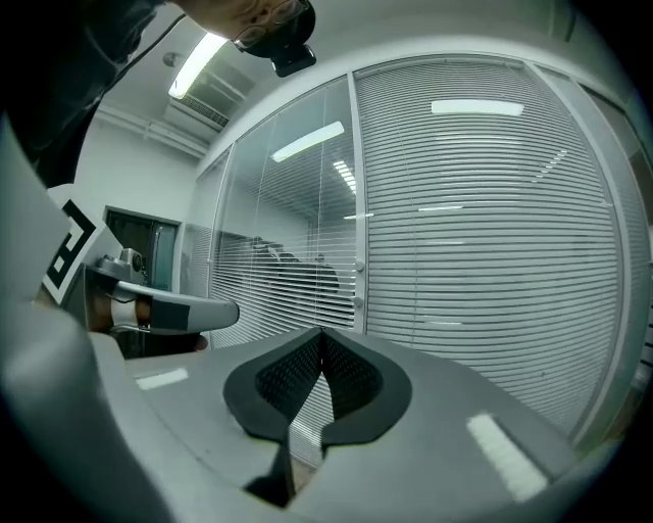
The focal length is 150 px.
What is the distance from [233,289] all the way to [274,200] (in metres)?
0.556

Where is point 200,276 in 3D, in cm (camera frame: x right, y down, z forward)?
(-103.5, 14.8, 104.0)

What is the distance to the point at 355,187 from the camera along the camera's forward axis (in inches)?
19.25

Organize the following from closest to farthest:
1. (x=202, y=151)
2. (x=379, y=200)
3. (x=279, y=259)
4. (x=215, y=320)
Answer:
(x=215, y=320) → (x=379, y=200) → (x=279, y=259) → (x=202, y=151)

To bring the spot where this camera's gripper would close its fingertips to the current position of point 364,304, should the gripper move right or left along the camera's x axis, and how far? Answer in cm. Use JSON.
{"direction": "right", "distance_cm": 12.3}

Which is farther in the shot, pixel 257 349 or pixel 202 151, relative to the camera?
pixel 202 151

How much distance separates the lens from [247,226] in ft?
2.587

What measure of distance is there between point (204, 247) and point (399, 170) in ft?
4.513

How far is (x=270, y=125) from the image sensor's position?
2.707ft

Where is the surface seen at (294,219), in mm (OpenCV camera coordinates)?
(-143, -168, 641)

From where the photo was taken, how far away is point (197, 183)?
1453 mm

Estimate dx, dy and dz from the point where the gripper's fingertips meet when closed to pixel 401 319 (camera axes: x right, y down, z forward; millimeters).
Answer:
(224, 127, 304)

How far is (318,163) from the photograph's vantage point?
60.5 centimetres

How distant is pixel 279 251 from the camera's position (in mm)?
663

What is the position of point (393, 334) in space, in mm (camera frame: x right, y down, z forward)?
(198, 231, 416)

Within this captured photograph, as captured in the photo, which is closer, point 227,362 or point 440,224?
point 227,362

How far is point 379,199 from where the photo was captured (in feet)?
1.557

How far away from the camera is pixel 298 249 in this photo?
61.8cm

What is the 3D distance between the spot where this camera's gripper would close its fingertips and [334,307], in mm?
431

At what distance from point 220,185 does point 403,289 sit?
1389mm

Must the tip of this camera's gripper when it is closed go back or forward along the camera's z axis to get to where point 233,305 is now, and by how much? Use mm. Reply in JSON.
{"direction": "forward", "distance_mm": 25}

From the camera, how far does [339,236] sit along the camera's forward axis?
53.9 centimetres

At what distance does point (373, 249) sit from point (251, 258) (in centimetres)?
60.3

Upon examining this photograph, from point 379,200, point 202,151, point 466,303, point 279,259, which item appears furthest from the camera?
point 202,151

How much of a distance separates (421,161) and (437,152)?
65 millimetres

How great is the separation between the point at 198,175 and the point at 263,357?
2.451 m

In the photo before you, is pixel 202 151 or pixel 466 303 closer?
pixel 466 303
